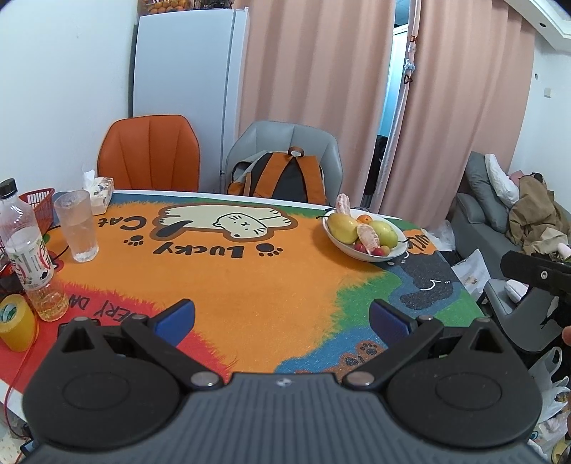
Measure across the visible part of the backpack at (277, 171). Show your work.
Physical size ≈ 35.0 cm
Opposite edges: (234, 167), (323, 177)
Size in pixels = √((323 - 234)² + (177 - 167)²) = 90 px
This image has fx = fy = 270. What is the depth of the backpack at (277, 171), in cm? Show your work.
Distance from the camera = focal length × physical size / size in pixels = 270 × 35.0 / 90 = 105.0 cm
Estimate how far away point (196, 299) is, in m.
0.40
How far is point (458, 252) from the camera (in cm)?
185.1
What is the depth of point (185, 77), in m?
1.03
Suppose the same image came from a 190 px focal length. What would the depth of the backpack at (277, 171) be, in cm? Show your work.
Distance from the camera = focal length × physical size / size in pixels = 190 × 35.0 / 90 = 73.9 cm
